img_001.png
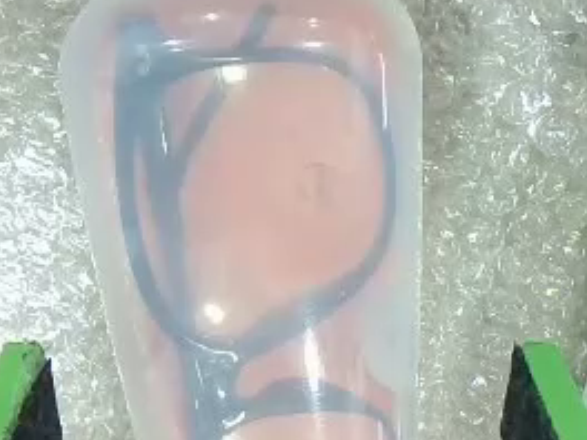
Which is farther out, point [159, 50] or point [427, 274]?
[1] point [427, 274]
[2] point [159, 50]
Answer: 1
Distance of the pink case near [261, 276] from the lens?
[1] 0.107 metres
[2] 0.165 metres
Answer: 2
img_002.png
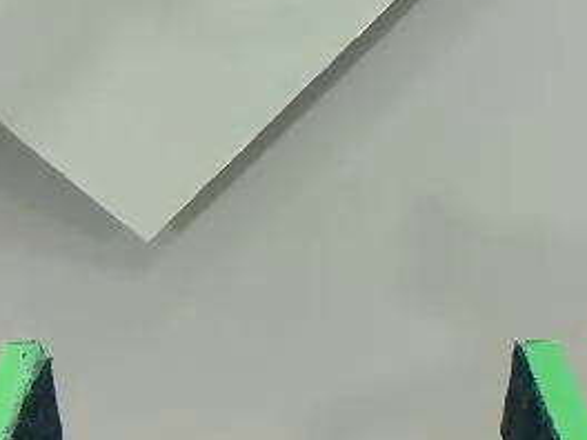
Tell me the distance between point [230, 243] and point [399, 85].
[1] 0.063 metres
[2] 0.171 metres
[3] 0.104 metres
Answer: 3
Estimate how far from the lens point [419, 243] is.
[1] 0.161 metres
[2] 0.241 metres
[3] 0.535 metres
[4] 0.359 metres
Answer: 4
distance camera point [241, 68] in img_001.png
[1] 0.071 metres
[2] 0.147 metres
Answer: 2
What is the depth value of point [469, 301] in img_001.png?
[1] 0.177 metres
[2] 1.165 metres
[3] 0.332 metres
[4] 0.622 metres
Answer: 1
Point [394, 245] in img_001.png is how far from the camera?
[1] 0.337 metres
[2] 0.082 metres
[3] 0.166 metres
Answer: 3
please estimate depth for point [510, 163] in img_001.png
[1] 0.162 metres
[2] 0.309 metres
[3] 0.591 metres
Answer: 1
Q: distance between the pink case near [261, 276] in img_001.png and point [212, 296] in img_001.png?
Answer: 0.011 metres
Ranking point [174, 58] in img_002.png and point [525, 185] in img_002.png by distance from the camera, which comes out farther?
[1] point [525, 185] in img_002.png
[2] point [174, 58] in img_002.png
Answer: 1
